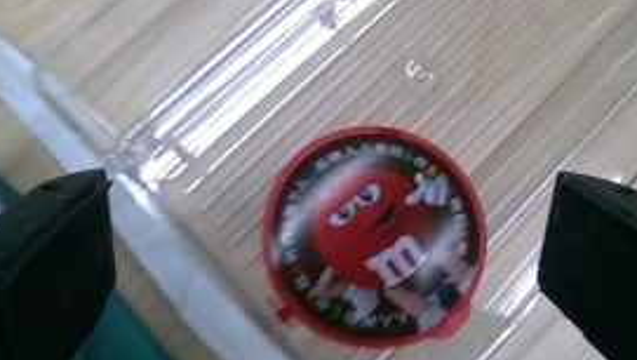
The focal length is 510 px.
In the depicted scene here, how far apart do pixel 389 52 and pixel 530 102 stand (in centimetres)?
7.0

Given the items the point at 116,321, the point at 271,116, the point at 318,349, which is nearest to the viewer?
the point at 116,321

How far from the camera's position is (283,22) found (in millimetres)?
252

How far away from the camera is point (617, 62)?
0.830 feet

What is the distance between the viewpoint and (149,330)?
21.2 cm

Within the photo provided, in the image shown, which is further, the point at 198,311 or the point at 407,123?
the point at 407,123

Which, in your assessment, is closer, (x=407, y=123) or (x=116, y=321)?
(x=116, y=321)

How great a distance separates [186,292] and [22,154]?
102mm

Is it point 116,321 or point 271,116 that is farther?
point 271,116

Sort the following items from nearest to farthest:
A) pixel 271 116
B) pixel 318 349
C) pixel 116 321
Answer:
1. pixel 116 321
2. pixel 318 349
3. pixel 271 116

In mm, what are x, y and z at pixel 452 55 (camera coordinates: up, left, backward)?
(60, -64, -251)

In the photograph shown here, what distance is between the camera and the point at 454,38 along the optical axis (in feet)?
0.831

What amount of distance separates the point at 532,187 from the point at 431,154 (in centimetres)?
8.8

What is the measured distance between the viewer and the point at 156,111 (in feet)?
0.781

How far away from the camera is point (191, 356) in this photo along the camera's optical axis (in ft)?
0.691

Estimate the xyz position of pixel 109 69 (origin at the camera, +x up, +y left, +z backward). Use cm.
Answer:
(5.3, 10.1, -24.3)

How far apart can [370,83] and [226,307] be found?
122 mm

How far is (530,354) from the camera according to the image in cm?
21.8

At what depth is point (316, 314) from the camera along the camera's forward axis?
16.3 cm

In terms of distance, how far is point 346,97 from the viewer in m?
0.244

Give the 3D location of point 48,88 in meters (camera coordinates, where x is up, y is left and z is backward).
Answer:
(0.044, 0.130, -0.238)

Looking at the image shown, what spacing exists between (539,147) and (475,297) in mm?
76

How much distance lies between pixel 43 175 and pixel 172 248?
7.0cm
